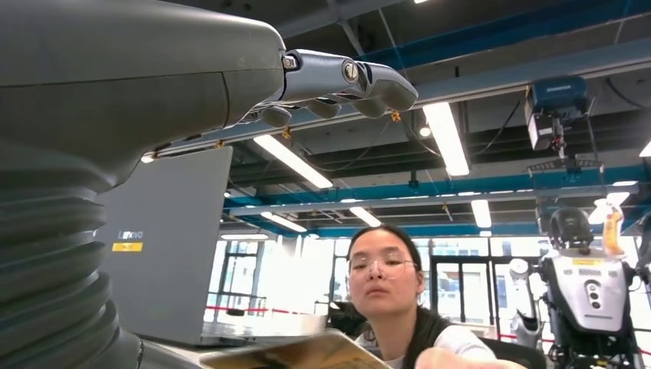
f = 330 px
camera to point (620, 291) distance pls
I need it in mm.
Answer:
1405 millimetres
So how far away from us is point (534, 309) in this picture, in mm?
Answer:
1555 millimetres
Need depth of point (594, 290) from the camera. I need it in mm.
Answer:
1435 millimetres
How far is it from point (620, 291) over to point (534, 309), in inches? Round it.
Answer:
13 inches
